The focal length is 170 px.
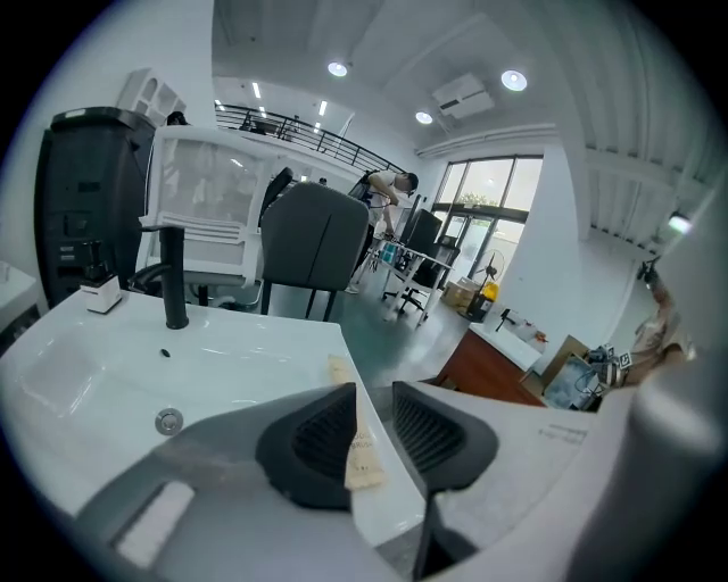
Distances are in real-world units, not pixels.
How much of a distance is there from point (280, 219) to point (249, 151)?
0.815ft

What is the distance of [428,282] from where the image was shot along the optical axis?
1.867 m

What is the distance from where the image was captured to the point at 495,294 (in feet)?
9.766

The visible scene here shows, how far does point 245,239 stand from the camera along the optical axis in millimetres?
571

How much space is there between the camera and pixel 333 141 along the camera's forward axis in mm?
4202

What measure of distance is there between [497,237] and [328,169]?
5.095m

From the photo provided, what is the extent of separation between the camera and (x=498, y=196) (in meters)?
3.248

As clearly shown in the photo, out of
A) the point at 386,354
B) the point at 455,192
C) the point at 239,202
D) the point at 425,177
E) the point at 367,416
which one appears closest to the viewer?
the point at 367,416

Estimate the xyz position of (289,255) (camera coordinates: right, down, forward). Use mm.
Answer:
(-291, -145, 593)

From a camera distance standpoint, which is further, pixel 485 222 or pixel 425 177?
pixel 425 177

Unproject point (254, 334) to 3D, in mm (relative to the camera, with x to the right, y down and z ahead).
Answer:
(-220, 79, 291)

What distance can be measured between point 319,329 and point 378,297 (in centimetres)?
187.5

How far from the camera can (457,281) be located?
12.260ft

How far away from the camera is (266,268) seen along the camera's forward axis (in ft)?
1.933

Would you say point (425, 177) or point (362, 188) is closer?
point (362, 188)

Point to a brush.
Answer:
(362, 454)

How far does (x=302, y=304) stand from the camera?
140.7cm

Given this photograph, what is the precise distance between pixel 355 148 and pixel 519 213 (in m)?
5.020
